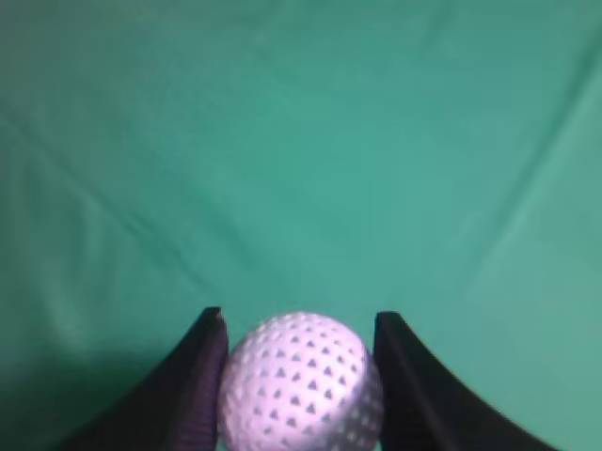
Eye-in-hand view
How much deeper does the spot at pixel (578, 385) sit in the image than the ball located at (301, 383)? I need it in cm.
Roughly 14.9 cm
